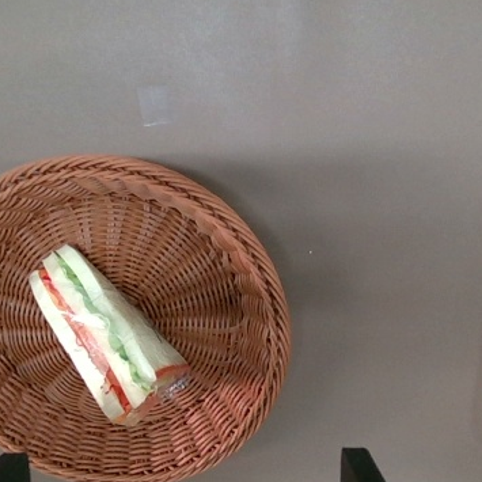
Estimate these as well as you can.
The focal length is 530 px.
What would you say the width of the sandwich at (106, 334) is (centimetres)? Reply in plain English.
The physical width of the sandwich at (106, 334) comes out to 6.2 centimetres.
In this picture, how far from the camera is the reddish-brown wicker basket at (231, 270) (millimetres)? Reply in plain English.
The estimated depth of the reddish-brown wicker basket at (231, 270) from the camera is 445 millimetres.
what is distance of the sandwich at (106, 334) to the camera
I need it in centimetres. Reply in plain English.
The distance between the lens and the sandwich at (106, 334) is 38.2 centimetres.
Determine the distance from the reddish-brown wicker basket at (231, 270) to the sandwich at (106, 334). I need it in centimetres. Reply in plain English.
A straight line from the reddish-brown wicker basket at (231, 270) to the sandwich at (106, 334) would be 12.0 centimetres long.
